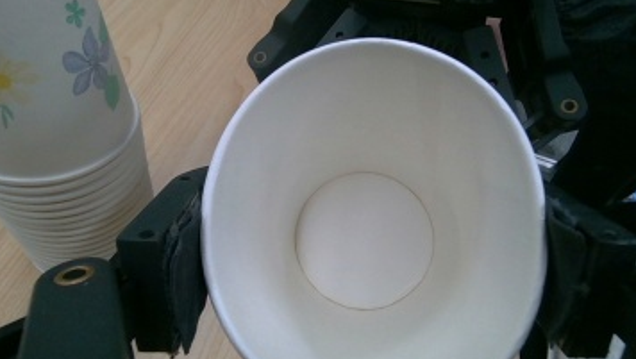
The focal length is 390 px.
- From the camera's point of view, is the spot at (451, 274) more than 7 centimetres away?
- yep
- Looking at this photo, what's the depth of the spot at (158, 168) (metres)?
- 0.277 metres
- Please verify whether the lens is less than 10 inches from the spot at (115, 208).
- yep
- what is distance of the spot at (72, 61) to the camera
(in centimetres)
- 13.0 centimetres
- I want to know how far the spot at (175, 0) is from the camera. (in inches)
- 16.5 inches
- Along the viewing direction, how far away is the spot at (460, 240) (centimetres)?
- 10.6 centimetres
